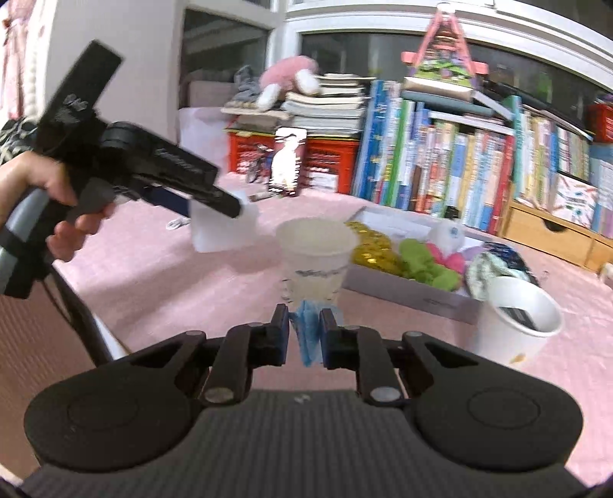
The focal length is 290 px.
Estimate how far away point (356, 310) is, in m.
0.299
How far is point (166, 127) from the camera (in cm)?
58.8
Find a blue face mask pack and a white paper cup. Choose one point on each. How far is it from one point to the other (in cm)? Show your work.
Blue face mask pack: at (305, 318), depth ~ 12.8 cm
White paper cup: at (309, 277), depth ~ 23.4 cm
Offset across the image ~ 0.8 cm
Depth offset = 23.4 - 12.8 = 10.6 cm
Straight-line distance = sqrt(offset across the image**2 + depth offset**2) = sqrt(0.8**2 + 10.6**2) = 10.6 cm
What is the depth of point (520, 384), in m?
0.049
